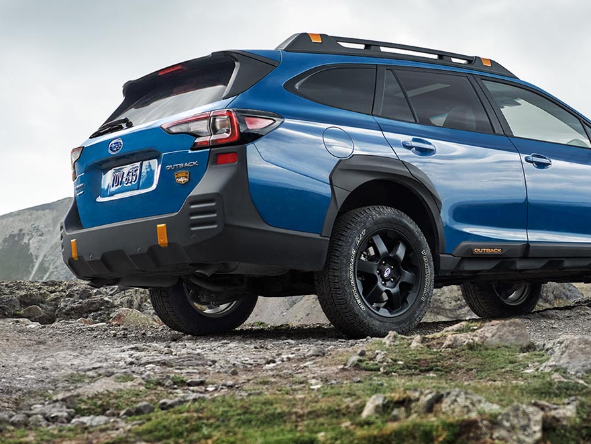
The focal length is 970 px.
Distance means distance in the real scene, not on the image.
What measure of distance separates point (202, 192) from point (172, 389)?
1.31 metres

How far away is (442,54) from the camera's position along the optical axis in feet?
22.8

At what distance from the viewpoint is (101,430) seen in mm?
3793

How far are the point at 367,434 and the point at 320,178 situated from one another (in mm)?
2616

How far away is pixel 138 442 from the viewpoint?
3536mm

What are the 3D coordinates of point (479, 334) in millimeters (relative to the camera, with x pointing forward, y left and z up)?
(5407, -1034, -634)

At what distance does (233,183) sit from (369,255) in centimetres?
111

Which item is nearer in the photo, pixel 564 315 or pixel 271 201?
pixel 271 201

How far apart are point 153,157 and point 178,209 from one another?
0.42 m

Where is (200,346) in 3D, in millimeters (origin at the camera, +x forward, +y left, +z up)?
(6278, 589, -781)

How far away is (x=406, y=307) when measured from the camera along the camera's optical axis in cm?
617

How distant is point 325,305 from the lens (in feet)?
19.4

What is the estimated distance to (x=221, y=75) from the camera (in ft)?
19.3

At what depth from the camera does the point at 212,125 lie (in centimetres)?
547

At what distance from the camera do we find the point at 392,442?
3.18 m

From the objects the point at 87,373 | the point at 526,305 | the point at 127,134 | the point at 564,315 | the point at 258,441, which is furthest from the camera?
the point at 526,305

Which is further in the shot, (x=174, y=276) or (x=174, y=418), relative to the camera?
(x=174, y=276)

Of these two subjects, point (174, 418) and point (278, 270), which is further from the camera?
point (278, 270)

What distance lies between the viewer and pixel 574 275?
7394 mm

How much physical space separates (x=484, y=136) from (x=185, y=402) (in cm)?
330

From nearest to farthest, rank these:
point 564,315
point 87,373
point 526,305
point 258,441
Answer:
point 258,441 < point 87,373 < point 564,315 < point 526,305

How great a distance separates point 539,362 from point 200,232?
1994 mm

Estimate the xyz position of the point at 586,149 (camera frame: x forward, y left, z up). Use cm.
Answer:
(734, -225, 56)
